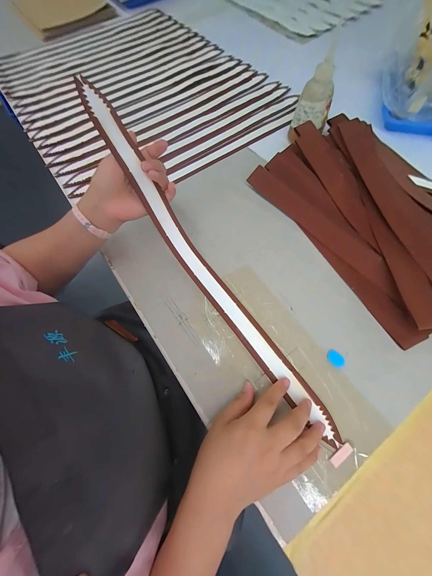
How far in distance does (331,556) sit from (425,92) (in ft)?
2.50

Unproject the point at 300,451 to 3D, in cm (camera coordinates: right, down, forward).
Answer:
(9.1, 17.5, 23.3)

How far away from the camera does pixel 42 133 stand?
0.50 m

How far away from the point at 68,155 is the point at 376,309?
0.67m

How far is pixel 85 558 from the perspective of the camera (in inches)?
5.83

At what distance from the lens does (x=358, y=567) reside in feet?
0.73

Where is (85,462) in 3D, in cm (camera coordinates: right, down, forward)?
(-10.5, 14.0, 17.5)

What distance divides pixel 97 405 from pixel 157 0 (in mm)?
1335

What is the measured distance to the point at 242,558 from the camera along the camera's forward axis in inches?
28.60

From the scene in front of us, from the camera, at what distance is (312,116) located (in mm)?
383

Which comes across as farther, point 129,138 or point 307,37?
point 307,37

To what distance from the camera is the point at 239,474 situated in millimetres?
213

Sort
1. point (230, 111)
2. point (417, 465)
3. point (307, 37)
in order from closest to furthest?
1. point (417, 465)
2. point (230, 111)
3. point (307, 37)

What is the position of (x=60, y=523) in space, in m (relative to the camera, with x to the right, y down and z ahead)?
(-0.102, 0.156, 0.145)

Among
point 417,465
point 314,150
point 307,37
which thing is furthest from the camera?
point 307,37

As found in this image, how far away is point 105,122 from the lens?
271 mm

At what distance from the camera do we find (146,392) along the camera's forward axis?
286 mm

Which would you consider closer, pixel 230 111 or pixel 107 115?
pixel 107 115

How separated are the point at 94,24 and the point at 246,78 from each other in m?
0.62

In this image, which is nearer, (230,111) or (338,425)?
(338,425)

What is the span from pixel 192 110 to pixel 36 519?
677 mm

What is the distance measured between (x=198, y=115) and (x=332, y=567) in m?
0.77

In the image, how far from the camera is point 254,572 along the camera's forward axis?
69.4 cm
